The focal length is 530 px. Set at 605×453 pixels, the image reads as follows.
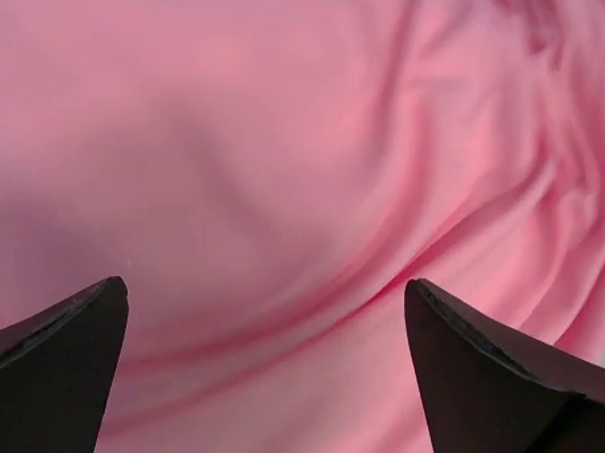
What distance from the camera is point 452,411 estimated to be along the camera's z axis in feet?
0.36

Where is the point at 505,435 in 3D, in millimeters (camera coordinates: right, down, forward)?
(32, 33, 83)

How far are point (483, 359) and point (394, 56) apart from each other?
0.713ft

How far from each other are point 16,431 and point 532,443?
83 mm

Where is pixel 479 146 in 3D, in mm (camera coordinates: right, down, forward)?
(96, -43, 288)

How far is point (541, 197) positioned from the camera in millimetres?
297

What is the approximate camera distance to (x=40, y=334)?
3.88 inches

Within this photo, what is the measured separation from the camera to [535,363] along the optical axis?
0.282 feet

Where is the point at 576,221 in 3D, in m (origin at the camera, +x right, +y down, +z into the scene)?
(0.154, -0.003, 0.298)

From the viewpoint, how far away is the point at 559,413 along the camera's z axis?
0.219ft

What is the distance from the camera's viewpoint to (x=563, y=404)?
2.61 inches

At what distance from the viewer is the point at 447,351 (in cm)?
11.2

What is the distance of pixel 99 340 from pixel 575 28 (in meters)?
0.32

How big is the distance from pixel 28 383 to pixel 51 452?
1.9 cm

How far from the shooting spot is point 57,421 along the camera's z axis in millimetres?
103

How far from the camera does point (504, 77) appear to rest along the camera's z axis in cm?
29.8
